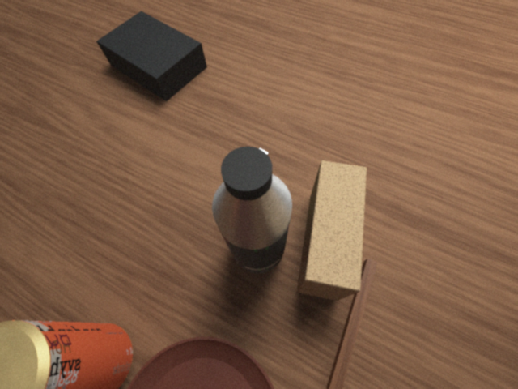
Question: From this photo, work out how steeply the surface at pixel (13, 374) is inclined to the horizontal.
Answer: 0 degrees

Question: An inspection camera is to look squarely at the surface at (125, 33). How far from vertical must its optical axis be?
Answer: 0 degrees

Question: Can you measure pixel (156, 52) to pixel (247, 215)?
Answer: 34.0cm

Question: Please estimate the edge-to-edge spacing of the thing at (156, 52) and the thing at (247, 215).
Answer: 23.0cm

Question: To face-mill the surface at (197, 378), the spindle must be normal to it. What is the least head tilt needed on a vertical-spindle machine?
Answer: 0 degrees

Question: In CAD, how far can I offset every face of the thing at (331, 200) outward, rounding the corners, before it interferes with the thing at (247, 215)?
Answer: 1.9cm

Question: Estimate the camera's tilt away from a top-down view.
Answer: 26 degrees

